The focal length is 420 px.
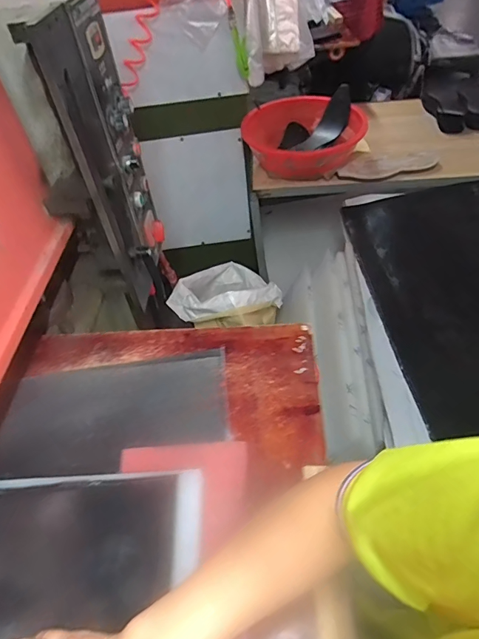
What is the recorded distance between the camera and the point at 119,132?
2.385ft

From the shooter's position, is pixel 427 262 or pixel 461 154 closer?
pixel 427 262

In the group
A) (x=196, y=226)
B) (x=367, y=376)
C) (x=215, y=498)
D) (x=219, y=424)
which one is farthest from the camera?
(x=196, y=226)

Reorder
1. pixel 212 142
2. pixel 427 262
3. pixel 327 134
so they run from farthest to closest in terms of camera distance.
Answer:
1. pixel 212 142
2. pixel 327 134
3. pixel 427 262

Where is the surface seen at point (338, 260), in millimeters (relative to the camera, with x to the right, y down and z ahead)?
(284, -168, 1195)

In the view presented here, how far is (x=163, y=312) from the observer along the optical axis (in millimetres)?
1260

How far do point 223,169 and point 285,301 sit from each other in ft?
2.040

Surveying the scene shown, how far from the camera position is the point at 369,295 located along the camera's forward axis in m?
1.006

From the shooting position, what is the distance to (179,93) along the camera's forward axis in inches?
55.78

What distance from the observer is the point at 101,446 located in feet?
1.801

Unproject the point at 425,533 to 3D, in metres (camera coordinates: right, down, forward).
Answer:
(0.108, 0.124, 0.242)

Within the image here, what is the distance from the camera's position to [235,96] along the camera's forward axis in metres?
1.422

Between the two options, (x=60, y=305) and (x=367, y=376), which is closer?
(x=60, y=305)

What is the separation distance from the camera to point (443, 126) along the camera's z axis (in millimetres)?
1596

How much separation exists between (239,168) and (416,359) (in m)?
1.084

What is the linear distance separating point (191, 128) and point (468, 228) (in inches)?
38.80

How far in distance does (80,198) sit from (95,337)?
226 millimetres

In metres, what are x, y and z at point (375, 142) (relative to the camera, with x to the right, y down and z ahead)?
(0.493, -0.643, 1.517)

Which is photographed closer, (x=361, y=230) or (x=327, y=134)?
(x=361, y=230)

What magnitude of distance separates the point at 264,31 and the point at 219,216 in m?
0.679

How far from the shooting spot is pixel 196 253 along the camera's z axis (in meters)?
1.878

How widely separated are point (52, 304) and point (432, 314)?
781 mm

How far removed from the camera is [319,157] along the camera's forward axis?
4.351ft
